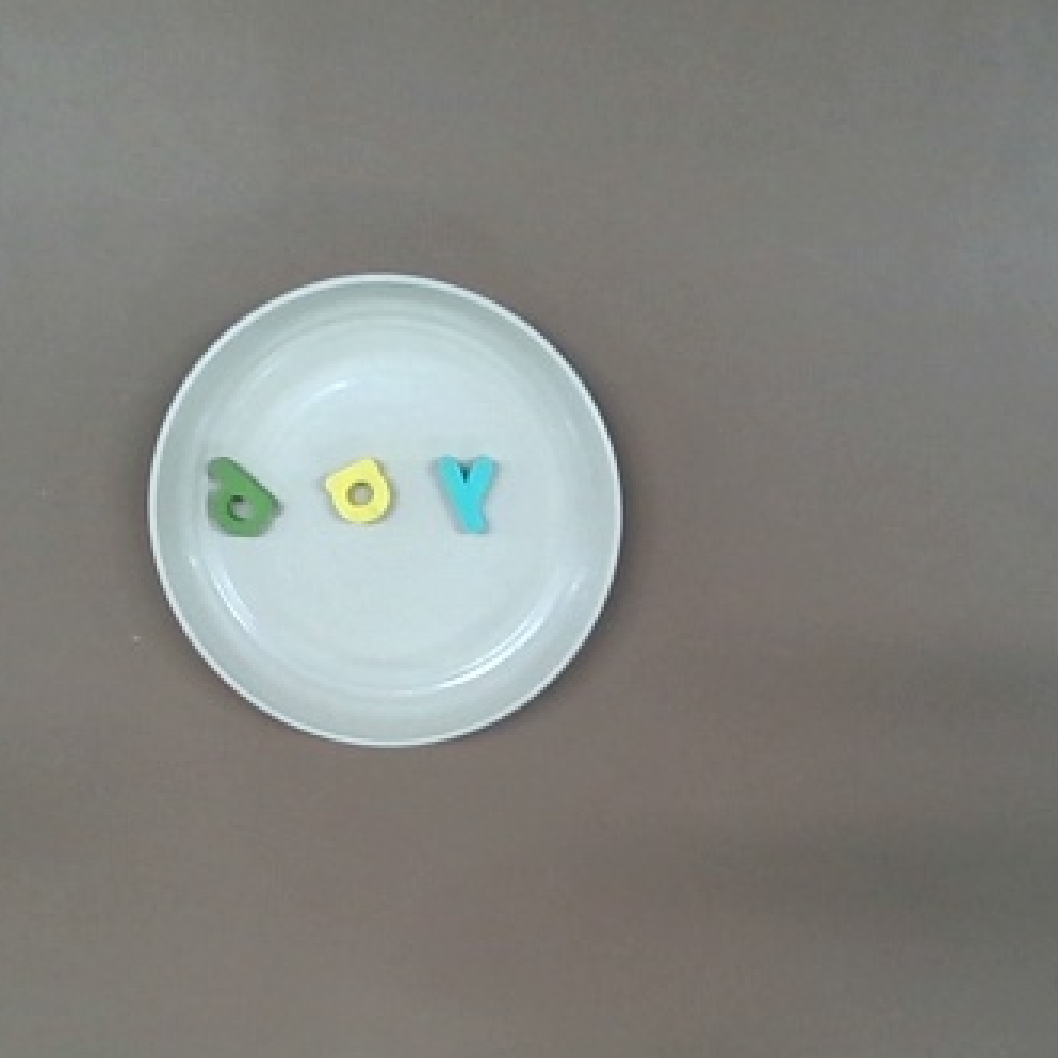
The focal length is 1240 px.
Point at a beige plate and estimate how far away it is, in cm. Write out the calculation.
Pixel: (388, 647)
Endpoints: (148, 511), (621, 511)
Size in the image = 621 - 148 = 473 px
True size ≈ 19.9 cm
Depth = focal length × true size / size in the image = 1240 × 19.9 / 473 = 52.2 cm
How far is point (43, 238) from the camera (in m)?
0.51
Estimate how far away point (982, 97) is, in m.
0.49
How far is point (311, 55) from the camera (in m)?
0.49
